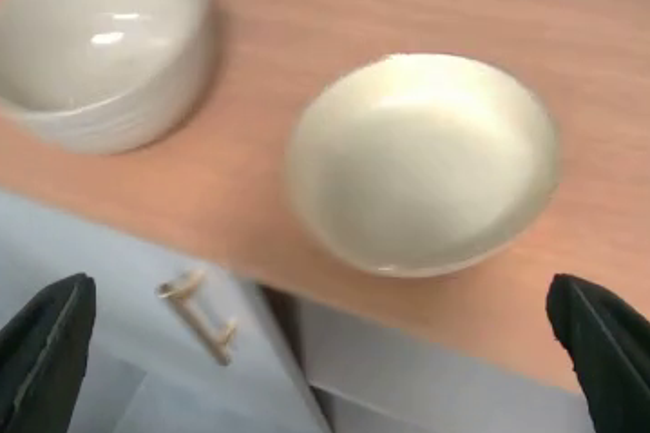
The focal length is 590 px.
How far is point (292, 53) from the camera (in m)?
0.37
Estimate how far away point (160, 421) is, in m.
1.10
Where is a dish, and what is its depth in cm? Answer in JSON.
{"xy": [426, 163], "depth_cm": 30.4}
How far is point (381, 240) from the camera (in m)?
0.29
